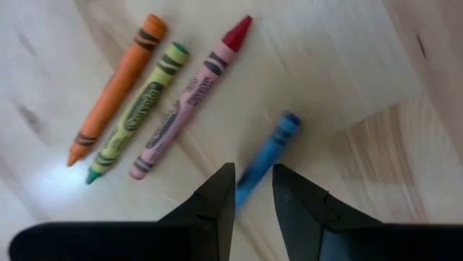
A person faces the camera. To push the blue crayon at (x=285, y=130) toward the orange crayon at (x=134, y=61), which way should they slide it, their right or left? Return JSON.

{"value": "right"}

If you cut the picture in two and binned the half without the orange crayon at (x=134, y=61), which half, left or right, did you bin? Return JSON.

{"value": "right"}

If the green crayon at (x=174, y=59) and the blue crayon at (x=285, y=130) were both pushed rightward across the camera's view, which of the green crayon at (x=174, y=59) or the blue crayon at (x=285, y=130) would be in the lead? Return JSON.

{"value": "the blue crayon"}

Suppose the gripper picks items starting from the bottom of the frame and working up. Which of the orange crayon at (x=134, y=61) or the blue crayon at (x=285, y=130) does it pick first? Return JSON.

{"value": "the blue crayon"}

